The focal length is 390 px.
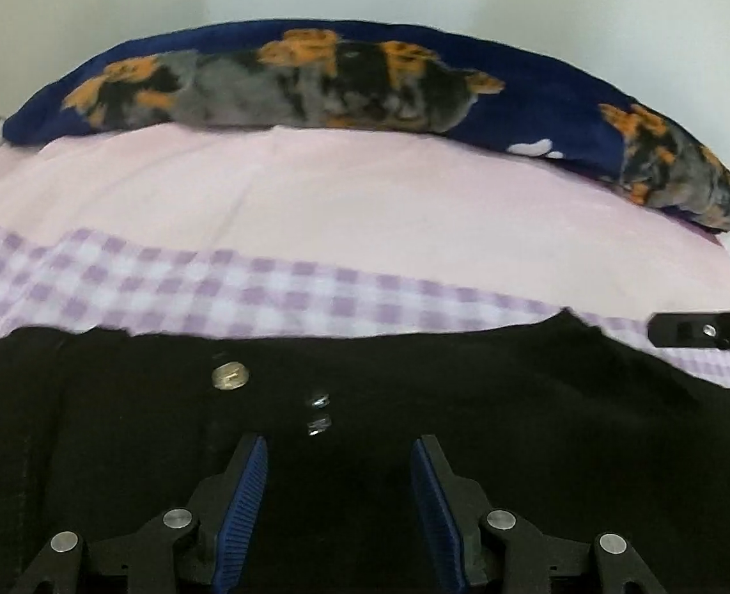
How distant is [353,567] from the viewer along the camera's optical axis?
103 mm

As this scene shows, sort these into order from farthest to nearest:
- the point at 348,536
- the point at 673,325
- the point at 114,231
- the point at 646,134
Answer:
the point at 646,134
the point at 114,231
the point at 673,325
the point at 348,536

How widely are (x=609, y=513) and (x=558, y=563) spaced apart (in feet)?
0.305

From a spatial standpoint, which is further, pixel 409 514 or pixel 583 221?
pixel 583 221

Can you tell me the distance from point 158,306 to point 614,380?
0.808 feet

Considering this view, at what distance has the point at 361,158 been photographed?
33.7 centimetres

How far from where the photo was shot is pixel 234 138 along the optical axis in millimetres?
331

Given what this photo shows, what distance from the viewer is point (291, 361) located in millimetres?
148

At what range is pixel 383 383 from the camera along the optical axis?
0.151m

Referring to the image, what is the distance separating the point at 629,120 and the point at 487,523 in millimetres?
500

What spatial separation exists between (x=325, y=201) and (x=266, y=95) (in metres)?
0.147

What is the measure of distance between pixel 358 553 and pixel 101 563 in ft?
0.263

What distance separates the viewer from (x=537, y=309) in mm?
248

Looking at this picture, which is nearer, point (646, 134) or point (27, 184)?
point (27, 184)

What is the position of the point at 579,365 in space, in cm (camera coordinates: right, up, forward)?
(11.0, -3.2, 17.8)

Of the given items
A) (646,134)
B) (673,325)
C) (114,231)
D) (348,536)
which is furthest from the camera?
(646,134)

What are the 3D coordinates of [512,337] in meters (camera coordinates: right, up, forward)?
(0.076, -0.019, 0.192)

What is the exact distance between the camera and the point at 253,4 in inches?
15.08

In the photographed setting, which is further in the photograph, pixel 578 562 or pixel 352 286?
pixel 352 286

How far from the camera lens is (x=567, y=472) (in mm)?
133

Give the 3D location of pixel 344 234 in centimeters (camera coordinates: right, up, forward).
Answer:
(-1.4, 4.2, 26.1)

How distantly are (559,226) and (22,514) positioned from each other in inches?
16.25

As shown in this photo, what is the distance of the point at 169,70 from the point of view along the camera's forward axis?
0.306 metres
